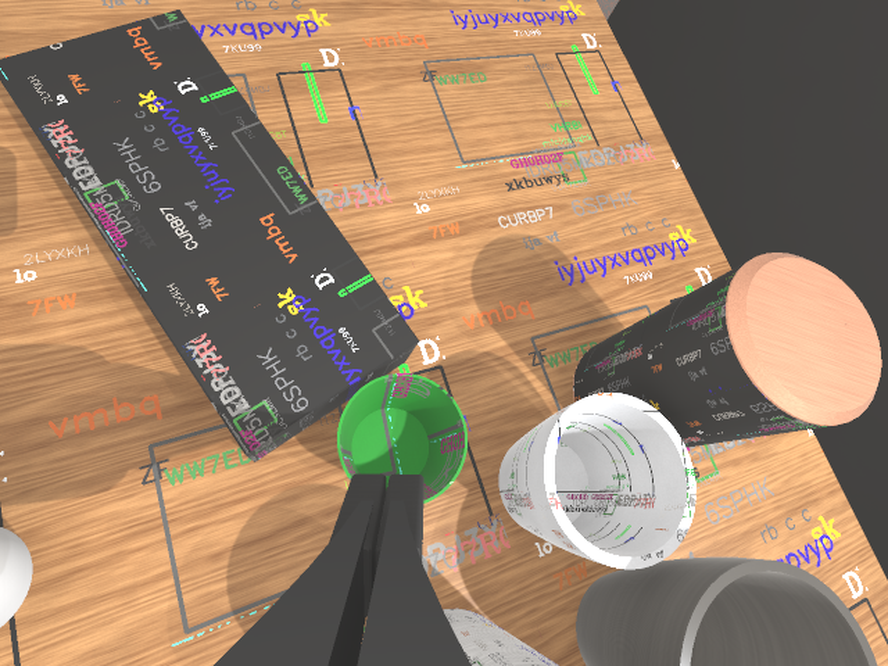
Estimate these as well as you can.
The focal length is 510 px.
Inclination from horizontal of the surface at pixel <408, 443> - 0 degrees
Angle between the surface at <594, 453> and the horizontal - 82 degrees
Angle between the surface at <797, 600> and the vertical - 4 degrees
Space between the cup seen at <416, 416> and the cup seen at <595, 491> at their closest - 1 inch
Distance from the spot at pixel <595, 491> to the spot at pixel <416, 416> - 4 inches
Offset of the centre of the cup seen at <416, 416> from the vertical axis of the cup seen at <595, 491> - 3 inches
